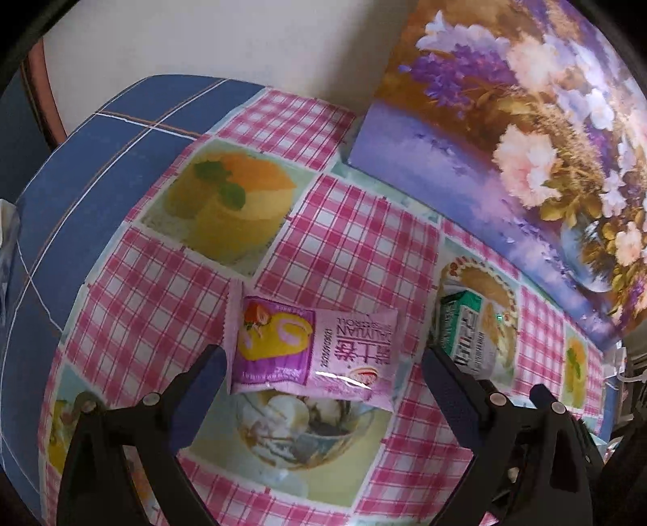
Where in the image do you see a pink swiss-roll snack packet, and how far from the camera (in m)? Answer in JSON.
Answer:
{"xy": [311, 350], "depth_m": 0.119}

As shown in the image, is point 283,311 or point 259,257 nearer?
point 283,311

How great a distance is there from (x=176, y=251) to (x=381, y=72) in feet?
0.983

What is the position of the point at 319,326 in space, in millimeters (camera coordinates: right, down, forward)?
(-1, 25, 126)

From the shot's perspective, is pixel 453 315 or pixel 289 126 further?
pixel 289 126

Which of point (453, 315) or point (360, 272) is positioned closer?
point (453, 315)

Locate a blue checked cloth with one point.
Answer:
(81, 194)

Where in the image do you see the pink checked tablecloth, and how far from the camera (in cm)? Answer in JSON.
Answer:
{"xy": [352, 243], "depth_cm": 19.3}

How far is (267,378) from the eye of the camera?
0.116 metres

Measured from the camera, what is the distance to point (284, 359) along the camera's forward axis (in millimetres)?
116

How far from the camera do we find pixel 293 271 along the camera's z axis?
0.174 meters

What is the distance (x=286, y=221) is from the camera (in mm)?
189

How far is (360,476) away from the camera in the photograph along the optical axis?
127mm

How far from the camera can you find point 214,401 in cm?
13.1

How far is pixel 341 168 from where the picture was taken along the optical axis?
0.224m

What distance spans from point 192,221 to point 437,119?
22.0 centimetres

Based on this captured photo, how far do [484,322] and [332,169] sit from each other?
18.9 cm

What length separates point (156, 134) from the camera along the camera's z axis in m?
0.205

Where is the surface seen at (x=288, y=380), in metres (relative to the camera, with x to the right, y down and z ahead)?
(-0.017, 0.052, 0.118)

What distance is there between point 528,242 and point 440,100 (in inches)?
6.84
